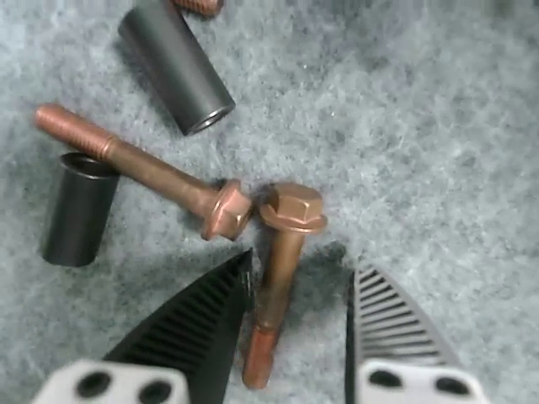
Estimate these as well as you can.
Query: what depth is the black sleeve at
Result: Somewhere near 4.6 inches.
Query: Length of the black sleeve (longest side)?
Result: That's around 1.4 inches.
